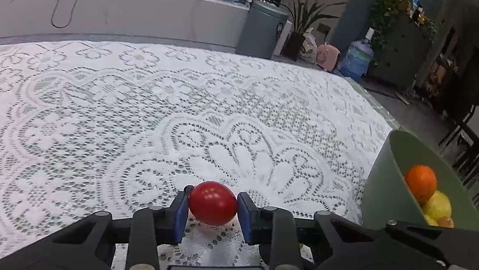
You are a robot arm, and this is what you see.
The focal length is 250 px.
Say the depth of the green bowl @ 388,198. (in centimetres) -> 16.9 cm
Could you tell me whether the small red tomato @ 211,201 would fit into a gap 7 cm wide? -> Yes
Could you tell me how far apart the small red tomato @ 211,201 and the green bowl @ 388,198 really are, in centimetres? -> 15.2 cm
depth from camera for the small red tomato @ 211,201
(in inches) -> 5.6 in
